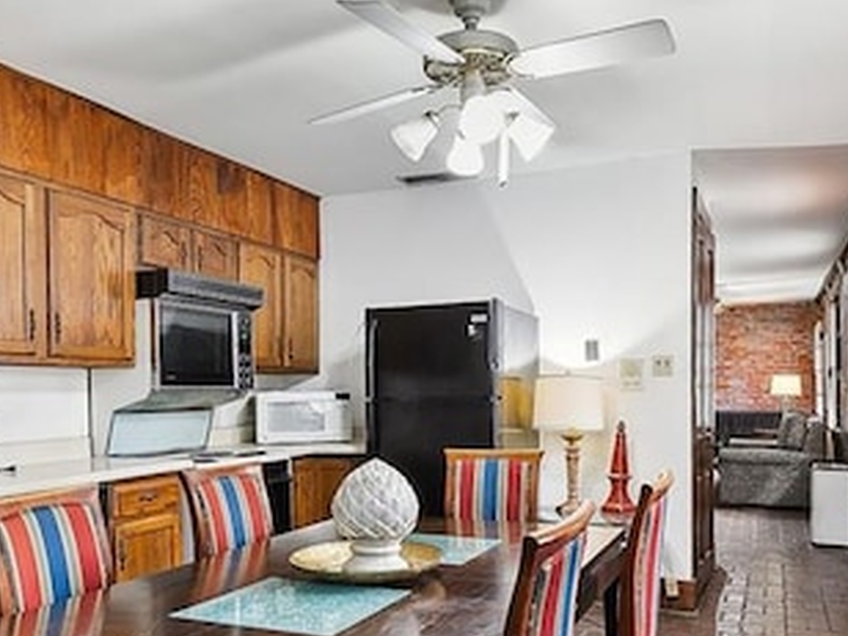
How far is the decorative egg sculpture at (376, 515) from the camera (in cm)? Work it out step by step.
Edge pixels: (375, 457), (375, 572)
Real size ≈ 28.7 cm
Apparent size = 572 - 457 = 115 px
Focal length ≈ 880 px
Depth = focal length * real size / apparent size = 880 * 28.7 / 115 = 219.6 cm
